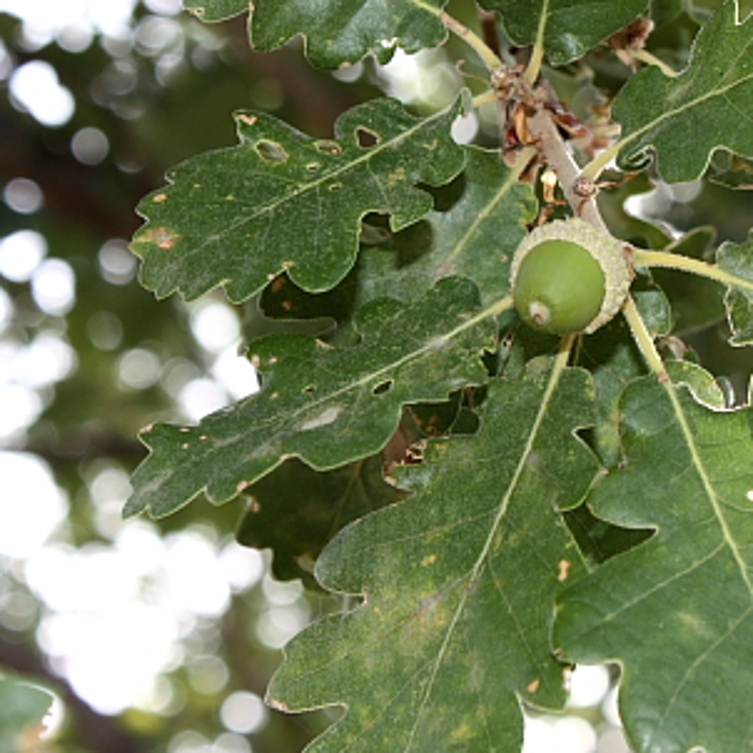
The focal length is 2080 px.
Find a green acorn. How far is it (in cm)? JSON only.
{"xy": [569, 278], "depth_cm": 29.1}
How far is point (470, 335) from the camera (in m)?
0.31
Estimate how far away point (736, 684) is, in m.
0.28
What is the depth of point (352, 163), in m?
0.30
